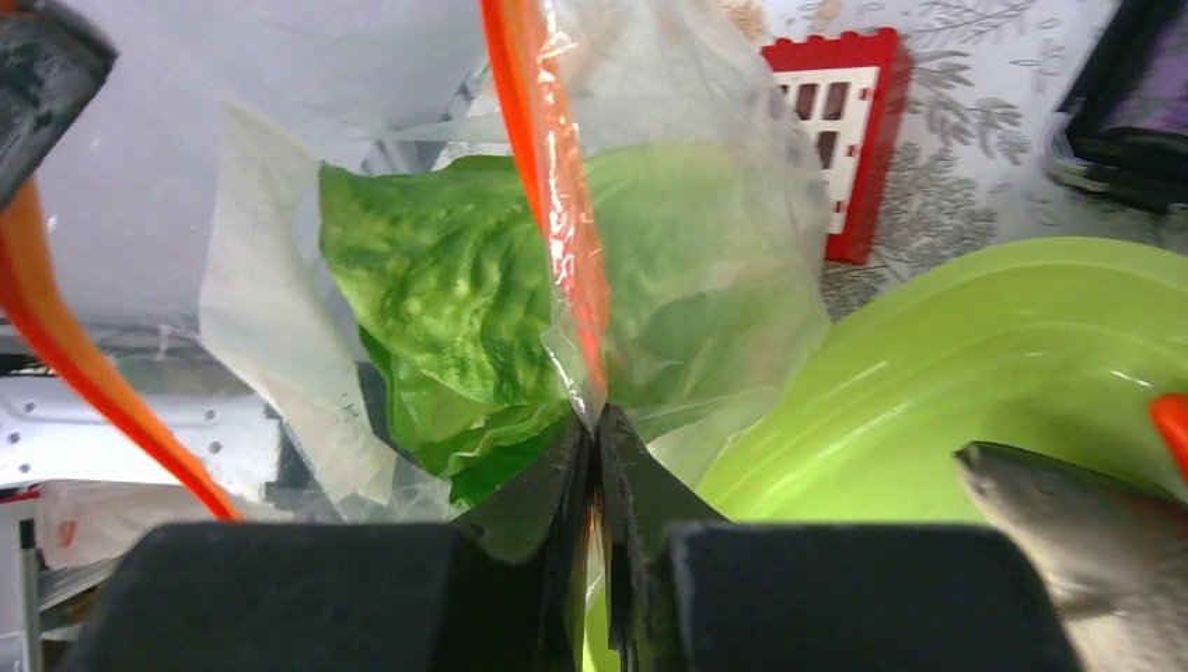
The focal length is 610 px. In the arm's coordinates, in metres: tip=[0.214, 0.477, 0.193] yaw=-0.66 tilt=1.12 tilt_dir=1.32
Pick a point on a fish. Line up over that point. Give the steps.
Fish: pixel (1099, 531)
Where the gripper would land: (807, 410)
Gap right in the picture ≈ 0.094 m
Gap up in the picture ≈ -0.038 m
Picture right, in the arm's axes = (cos(yaw), sin(yaw)) = (cos(-0.66), sin(-0.66)) = (0.790, -0.613)
Picture up, in the arm's axes = (-sin(yaw), cos(yaw)) = (0.613, 0.790)
Move = gap right * picture right + gap up * picture up = 0.094 * (0.790, -0.613) + (-0.038) * (0.613, 0.790) = (0.051, -0.088) m
New position = tip + move = (0.214, 0.477) + (0.051, -0.088) = (0.265, 0.389) m
Length of the move = sqrt(0.051^2 + (-0.088)^2) = 0.102 m
Lined up before moving (within 0.02 m)? 0.102 >= 0.02, so no
